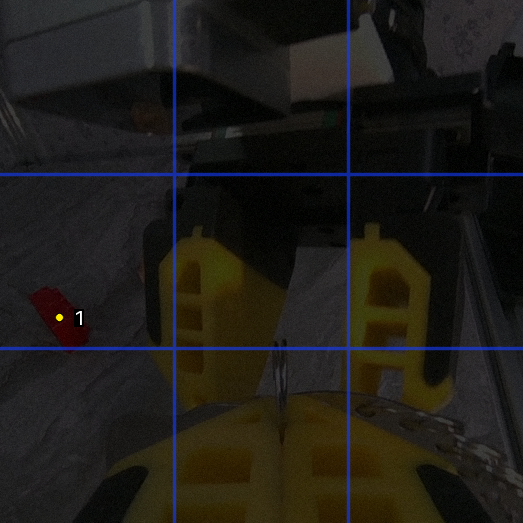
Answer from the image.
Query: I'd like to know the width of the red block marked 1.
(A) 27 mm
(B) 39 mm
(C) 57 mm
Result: A
